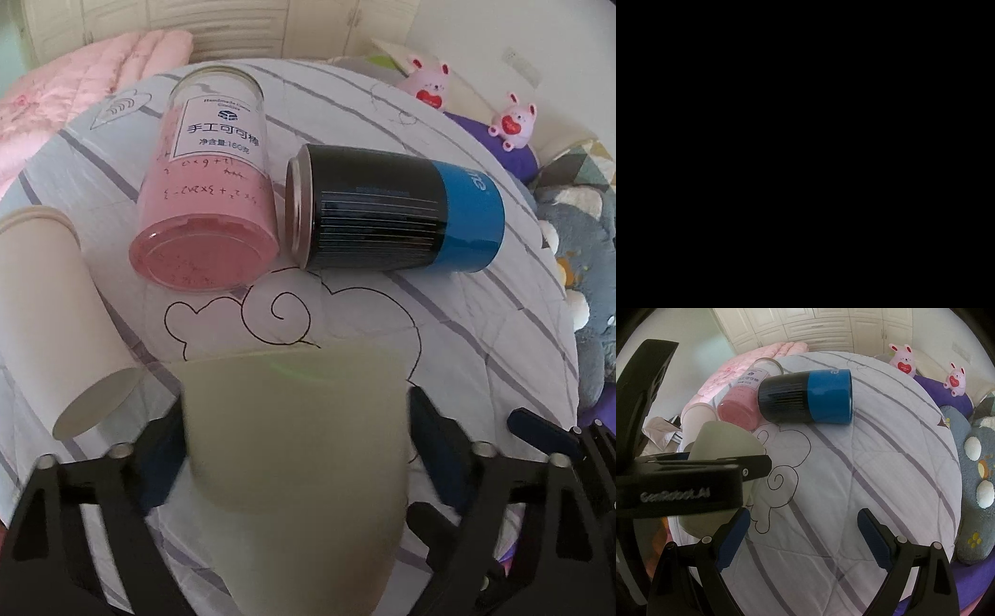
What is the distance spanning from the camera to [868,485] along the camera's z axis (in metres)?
0.125

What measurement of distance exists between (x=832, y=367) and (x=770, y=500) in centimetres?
27.0

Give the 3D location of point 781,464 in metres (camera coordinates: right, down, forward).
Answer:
(-0.023, -0.006, 0.158)

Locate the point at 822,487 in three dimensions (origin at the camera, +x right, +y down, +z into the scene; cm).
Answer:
(1.8, 1.5, 13.6)

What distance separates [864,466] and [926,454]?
0.267ft

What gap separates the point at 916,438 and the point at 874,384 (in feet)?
0.388

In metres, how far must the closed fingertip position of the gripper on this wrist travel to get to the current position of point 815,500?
0.014

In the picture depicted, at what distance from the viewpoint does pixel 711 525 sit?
10.0 centimetres

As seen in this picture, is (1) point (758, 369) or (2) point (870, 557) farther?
(1) point (758, 369)

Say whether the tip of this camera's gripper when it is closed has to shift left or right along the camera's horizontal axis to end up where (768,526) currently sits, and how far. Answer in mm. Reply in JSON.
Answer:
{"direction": "left", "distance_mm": 34}

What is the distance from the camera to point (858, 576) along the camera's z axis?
0.091 meters

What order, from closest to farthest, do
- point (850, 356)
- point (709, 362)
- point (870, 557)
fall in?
point (870, 557) < point (850, 356) < point (709, 362)

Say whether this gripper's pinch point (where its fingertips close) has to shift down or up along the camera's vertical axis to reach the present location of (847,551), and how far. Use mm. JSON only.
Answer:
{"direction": "down", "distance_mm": 30}

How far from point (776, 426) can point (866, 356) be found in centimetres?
28.9

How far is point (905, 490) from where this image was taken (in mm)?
112

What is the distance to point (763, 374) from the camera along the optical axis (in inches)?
7.13

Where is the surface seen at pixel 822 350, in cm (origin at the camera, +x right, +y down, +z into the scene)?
(24.0, -147.8, 134.5)

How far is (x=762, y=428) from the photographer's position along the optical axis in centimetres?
19.5

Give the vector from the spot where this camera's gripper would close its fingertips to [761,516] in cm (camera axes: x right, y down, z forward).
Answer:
(-4.1, 0.9, 0.7)

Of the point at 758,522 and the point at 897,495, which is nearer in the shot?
the point at 897,495

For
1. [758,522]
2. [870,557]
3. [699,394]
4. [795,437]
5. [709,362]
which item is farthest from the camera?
[709,362]

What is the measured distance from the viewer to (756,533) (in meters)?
0.129

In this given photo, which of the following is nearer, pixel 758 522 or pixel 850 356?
pixel 758 522

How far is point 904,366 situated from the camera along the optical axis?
1.063 feet

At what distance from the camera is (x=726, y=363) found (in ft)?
3.672

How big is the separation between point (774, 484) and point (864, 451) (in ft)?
0.323

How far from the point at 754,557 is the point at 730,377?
109.3cm
